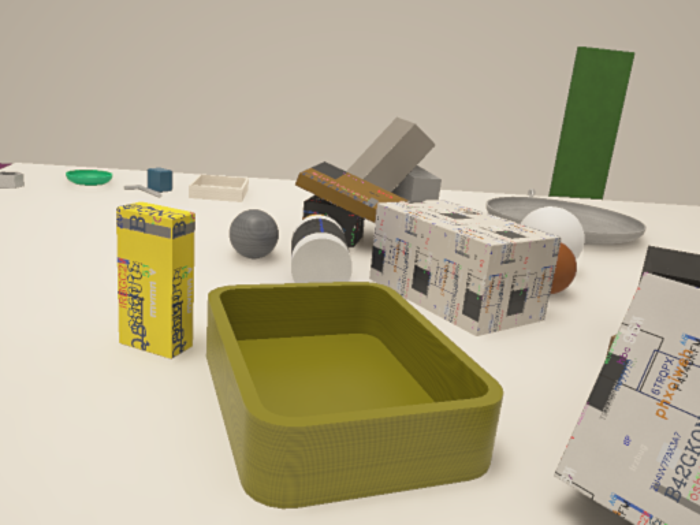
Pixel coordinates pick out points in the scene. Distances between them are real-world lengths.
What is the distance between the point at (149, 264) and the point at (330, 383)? 10.9 cm
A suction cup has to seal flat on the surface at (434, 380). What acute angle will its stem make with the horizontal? 0 deg
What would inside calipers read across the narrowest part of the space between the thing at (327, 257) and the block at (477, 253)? 1.9 cm
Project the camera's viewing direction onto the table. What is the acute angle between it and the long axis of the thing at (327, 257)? 7 deg
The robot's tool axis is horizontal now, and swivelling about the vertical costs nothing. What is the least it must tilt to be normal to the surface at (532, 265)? 0 deg
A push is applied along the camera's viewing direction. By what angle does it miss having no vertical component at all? 17 deg
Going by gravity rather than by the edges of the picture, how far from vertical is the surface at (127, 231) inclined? 0 deg
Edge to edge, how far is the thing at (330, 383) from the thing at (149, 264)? 0.9 cm
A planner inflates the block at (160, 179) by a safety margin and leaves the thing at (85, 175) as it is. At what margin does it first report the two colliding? 4.4 cm
